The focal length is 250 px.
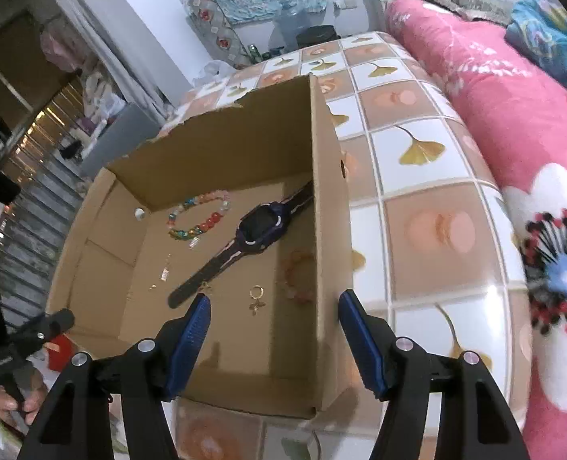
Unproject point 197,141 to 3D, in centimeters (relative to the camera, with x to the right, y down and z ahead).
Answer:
(-9.0, -9.5, 24.1)

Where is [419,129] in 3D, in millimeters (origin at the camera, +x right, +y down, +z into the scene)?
(151, -111, 227)

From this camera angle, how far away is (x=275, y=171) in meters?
0.269

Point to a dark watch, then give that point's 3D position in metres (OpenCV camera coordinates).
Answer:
(242, 243), at (-0.040, 0.013, 0.240)

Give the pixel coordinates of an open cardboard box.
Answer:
[328, 219]

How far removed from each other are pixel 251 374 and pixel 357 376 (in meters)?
0.088

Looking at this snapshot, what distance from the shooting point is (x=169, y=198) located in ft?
1.046

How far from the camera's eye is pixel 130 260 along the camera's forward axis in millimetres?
294

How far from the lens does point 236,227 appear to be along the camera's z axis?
0.265 m

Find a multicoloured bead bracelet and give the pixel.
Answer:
(197, 221)

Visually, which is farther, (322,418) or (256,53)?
(256,53)

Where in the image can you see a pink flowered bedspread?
(537, 139)

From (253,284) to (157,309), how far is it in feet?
0.422

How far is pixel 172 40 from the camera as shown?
1.273 metres

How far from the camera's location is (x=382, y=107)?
272 mm

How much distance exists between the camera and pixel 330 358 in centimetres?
10.5

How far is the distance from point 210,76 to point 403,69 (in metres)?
1.691

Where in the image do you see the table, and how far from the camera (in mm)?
(415, 195), 198 mm

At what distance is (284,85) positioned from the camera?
185 millimetres

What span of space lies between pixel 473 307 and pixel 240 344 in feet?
0.634

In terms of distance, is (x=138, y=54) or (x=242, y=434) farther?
(x=138, y=54)

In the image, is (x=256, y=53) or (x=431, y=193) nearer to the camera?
(x=431, y=193)

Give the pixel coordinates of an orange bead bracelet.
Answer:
(299, 276)
